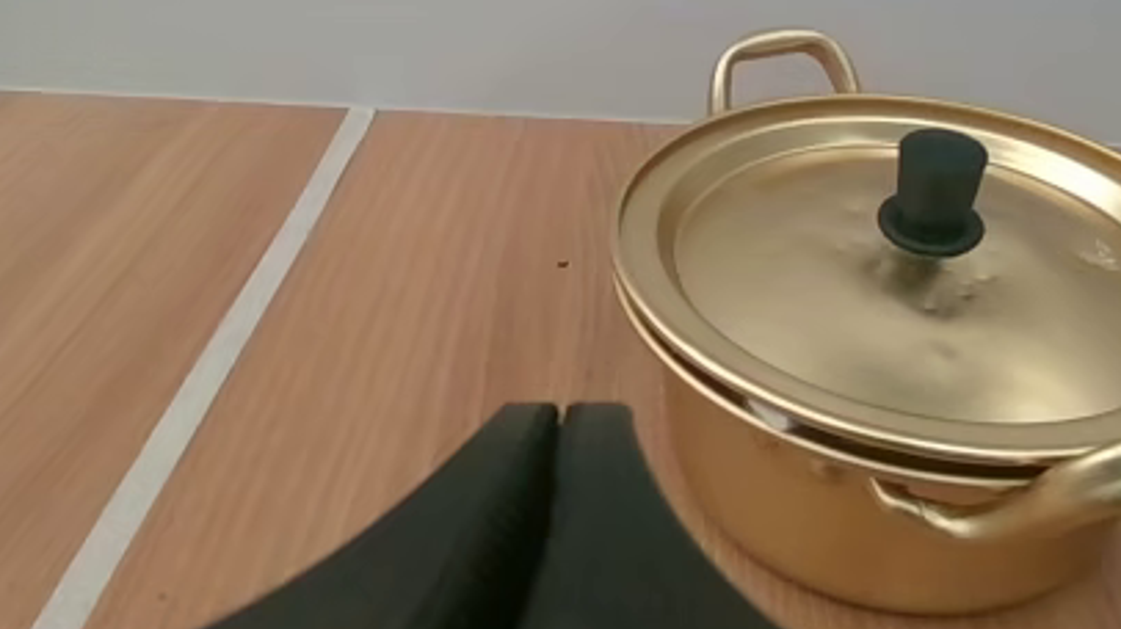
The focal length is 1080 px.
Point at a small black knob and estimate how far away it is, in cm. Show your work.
Location: (937, 191)
Edge pixels: (930, 257), (935, 128)
Span in the image = √((935 − 930)² + (257 − 128)²) = 129 px
True span ≈ 3.4 cm
Depth = focal length × true span / span in the image = 1080 × 3.4 / 129 = 28.5 cm
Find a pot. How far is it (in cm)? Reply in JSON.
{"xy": [951, 348], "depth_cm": 24.9}
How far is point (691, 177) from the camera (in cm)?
31.7
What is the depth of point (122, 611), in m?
0.264
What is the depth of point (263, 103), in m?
0.500
